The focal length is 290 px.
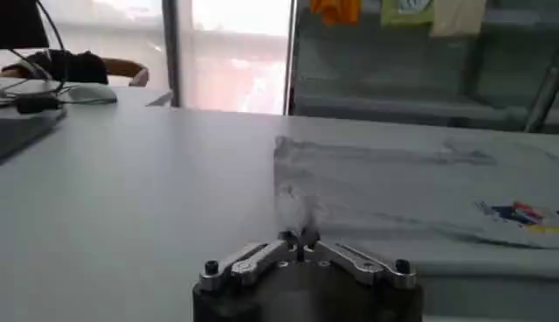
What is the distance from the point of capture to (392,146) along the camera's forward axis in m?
0.525

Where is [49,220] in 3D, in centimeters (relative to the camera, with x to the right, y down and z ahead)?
(-22.6, 5.5, 27.9)

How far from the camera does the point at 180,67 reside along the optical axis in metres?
1.730

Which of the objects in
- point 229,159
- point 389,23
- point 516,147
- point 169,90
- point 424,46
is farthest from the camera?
point 424,46

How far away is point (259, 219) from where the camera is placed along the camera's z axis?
30.5 centimetres

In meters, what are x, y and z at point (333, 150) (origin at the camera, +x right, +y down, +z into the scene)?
(0.089, -0.025, 0.487)

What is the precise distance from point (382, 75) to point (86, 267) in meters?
1.546

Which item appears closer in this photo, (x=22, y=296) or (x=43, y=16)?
(x=22, y=296)

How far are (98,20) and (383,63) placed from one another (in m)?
1.613

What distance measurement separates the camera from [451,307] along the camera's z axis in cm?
21.9

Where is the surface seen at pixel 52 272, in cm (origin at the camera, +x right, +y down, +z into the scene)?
(-17.8, 8.4, 22.4)

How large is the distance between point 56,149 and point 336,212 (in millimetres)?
420

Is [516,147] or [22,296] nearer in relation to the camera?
[22,296]

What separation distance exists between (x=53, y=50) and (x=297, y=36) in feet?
4.286

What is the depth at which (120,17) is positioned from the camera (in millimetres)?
1633

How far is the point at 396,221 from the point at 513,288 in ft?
0.340

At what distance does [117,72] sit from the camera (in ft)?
5.236

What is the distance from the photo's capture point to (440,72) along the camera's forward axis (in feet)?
4.882

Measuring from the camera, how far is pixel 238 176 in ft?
1.279

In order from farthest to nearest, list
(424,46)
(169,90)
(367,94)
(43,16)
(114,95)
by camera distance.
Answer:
1. (43,16)
2. (424,46)
3. (367,94)
4. (169,90)
5. (114,95)

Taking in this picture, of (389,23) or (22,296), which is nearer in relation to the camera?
(22,296)

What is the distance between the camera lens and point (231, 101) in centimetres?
178.9

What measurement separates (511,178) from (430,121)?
1242mm
